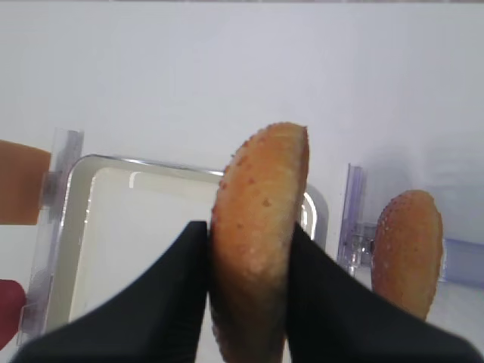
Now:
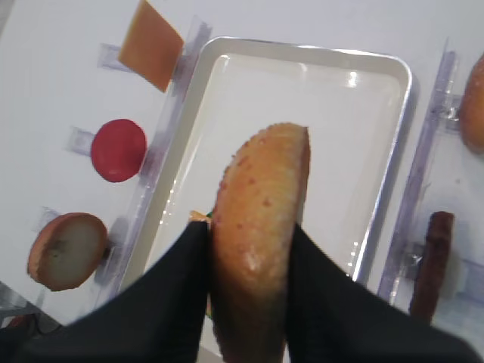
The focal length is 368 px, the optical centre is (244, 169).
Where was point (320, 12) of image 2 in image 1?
[206, 116]
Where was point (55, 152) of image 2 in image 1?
out of view
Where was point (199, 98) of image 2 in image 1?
[79, 229]
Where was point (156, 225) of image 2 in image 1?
out of view
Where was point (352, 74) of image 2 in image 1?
hidden
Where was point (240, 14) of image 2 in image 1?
[114, 117]
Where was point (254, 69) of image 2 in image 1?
[140, 188]
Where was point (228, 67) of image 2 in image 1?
[110, 186]
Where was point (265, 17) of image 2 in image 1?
[145, 121]
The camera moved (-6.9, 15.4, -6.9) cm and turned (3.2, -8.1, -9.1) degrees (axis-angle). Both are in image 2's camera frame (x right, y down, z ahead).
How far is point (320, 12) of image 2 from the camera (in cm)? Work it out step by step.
Same point in image 1: (206, 116)
Lens distortion: small
With the camera's turn undone = (206, 116) rotated by (-3.2, 8.1, 9.1) degrees = (265, 136)
Parallax in y = 136 - 12 = 124 px
Pixels from centre = 136 - 169 = -33 px
Depth = (focal length · move down - pixels from centre · move ahead) / parallax = (368 · 15.4 - (-33) · (-6.9)) / 124 = (5667.2 - 227.7) / 124 = 5439.5 / 124 = 43.9 cm
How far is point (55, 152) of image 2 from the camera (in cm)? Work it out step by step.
Same point in image 1: out of view, so can't triangulate
Depth by eye ≈ 57.3 cm
